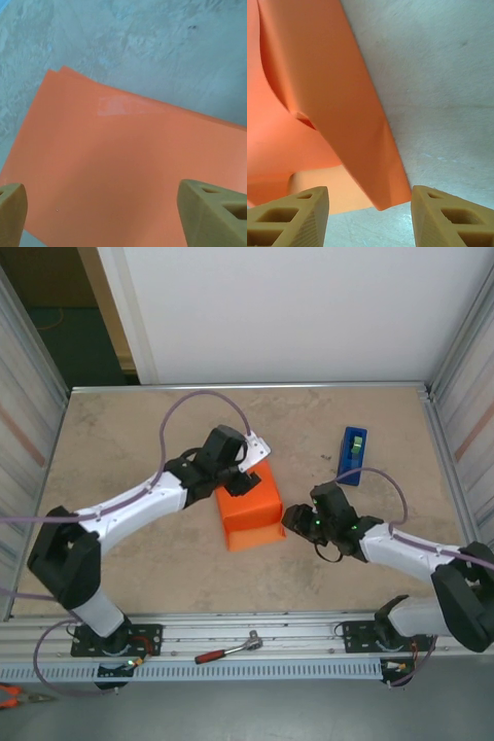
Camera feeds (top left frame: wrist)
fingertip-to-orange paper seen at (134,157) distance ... 8.8 centimetres
